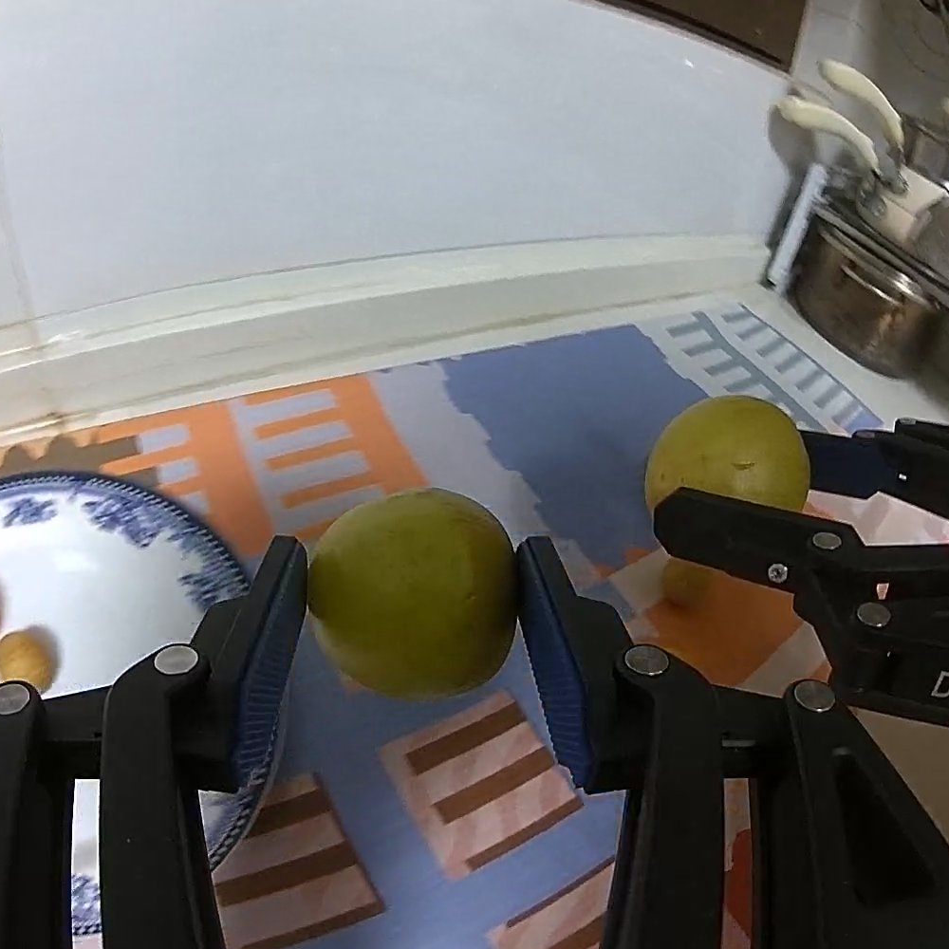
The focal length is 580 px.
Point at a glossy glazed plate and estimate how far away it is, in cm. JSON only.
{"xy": [102, 564], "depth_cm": 23.1}
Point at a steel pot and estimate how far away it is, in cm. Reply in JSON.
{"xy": [862, 303], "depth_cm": 46.2}
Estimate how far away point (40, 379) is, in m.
0.28
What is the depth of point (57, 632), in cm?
20.2
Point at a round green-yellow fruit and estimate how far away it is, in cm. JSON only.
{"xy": [414, 581], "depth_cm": 9.5}
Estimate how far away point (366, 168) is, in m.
0.32
